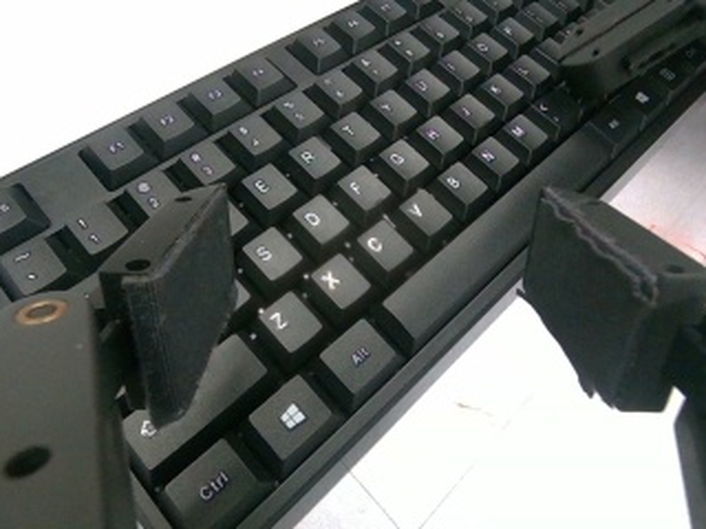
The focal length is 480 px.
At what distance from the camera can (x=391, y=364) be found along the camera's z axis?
0.430ft

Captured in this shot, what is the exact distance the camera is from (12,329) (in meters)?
0.068

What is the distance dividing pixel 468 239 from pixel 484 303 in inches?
0.82

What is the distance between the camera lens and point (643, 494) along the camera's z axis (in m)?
0.140

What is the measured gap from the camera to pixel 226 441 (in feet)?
0.377

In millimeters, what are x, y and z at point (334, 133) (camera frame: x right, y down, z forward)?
(-6, -45, 163)

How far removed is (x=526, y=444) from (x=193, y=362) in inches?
4.11

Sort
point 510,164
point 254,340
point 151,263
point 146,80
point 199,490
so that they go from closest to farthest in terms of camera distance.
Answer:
point 151,263, point 199,490, point 254,340, point 510,164, point 146,80

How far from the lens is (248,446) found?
0.394ft

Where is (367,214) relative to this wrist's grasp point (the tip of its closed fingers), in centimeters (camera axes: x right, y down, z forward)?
(0.1, -1.1, 4.3)

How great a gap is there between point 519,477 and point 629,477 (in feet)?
0.114

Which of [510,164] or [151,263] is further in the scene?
[510,164]

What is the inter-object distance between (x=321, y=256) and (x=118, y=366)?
77 millimetres

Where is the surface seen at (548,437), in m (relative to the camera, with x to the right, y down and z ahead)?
(0.059, 0.052, 0.144)

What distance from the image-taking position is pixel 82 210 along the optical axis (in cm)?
13.8

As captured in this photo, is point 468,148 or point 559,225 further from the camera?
point 468,148

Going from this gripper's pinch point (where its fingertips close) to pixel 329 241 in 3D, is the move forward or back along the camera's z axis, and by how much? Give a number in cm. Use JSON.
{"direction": "forward", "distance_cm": 3.6}

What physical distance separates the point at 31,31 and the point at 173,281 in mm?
183

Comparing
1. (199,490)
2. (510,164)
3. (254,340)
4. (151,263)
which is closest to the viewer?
(151,263)

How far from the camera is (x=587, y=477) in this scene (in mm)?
140

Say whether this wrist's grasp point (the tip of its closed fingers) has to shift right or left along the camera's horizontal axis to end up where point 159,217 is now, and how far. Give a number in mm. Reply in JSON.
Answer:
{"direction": "left", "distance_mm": 41}

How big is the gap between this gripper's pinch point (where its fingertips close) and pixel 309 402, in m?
0.045

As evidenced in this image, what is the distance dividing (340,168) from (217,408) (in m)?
0.084

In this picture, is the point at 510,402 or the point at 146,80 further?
the point at 146,80

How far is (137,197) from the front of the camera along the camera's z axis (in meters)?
0.141

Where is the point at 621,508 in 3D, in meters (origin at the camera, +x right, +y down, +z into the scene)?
(0.077, 0.070, 0.137)

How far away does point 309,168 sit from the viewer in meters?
0.154
